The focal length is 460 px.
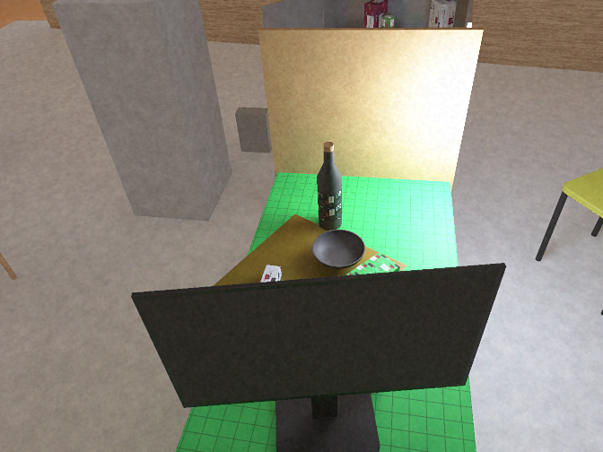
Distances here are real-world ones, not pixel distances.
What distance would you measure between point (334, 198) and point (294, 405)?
619mm

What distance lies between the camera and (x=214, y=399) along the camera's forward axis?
3.045ft

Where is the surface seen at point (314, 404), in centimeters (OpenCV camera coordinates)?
(2.8, 38.1, 98.6)

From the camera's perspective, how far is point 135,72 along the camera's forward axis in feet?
6.971

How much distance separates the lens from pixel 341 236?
143.9cm

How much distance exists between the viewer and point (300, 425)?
101.7 cm

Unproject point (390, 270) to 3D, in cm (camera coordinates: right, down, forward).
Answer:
(24.4, 12.1, 126.5)

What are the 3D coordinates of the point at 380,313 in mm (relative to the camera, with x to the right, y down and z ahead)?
(130, 145, 770)

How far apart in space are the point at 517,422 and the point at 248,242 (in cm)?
151.1

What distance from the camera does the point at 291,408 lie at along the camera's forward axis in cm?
104.7

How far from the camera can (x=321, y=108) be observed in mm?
1547

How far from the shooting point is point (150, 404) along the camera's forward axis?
1.870 m

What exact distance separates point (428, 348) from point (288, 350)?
256 millimetres

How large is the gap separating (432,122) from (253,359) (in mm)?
1025

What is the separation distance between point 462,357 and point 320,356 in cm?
27.0

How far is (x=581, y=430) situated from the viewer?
1.700 m

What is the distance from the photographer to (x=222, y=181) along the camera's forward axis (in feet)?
9.405

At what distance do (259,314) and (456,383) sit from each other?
1.501ft
